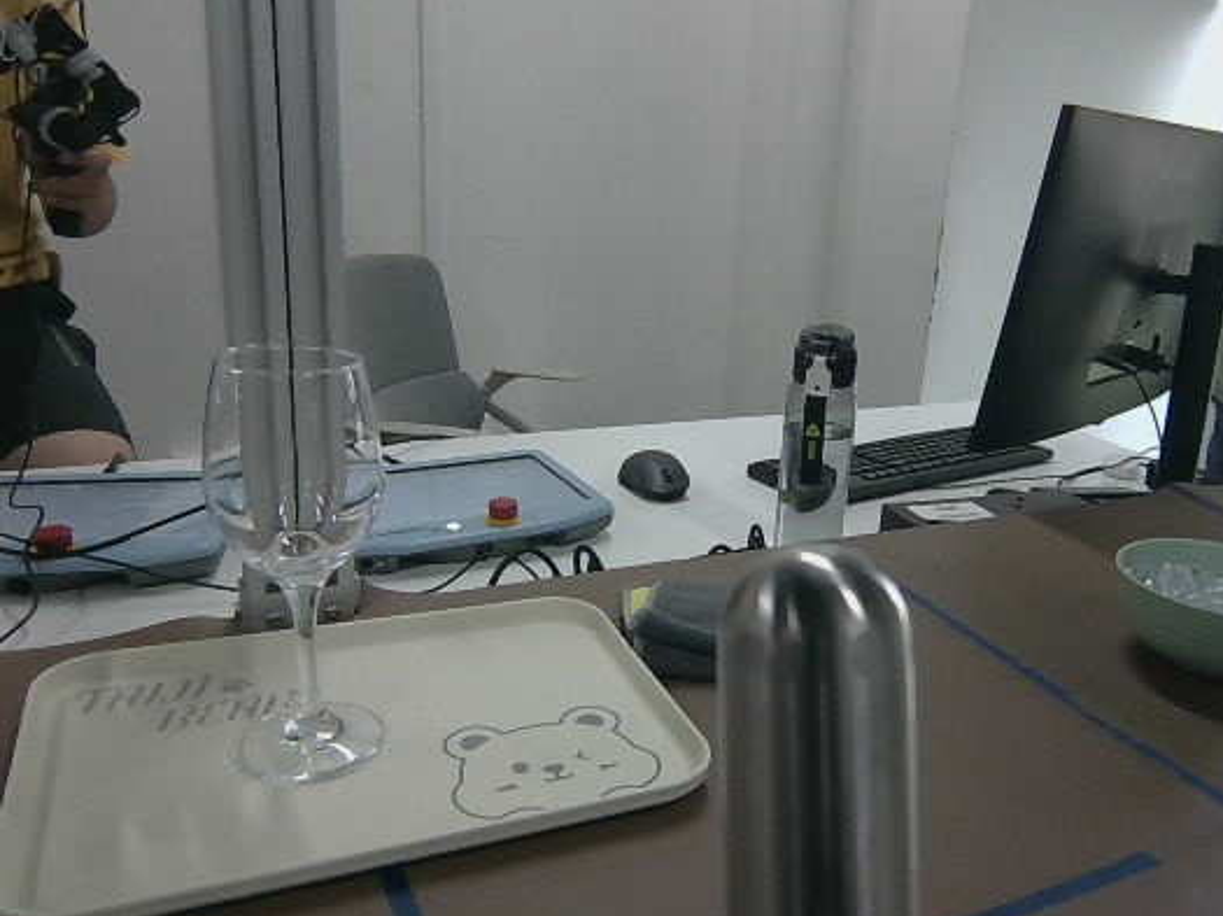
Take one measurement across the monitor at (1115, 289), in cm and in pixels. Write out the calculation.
Actual size ≈ 31.7 cm
Edges: (1089, 423), (1149, 119)
Size in the image = √((1149 - 1089)² + (423 - 119)²) = 310 px
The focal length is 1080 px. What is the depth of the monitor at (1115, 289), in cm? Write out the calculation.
Depth = focal length × actual size / size in the image = 1080 × 31.7 / 310 = 110.4 cm
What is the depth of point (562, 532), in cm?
108.6
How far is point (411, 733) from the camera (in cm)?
56.0
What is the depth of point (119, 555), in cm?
94.2
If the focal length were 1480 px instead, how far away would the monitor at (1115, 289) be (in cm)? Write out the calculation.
Depth = focal length × actual size / size in the image = 1480 × 31.7 / 310 = 151.3 cm
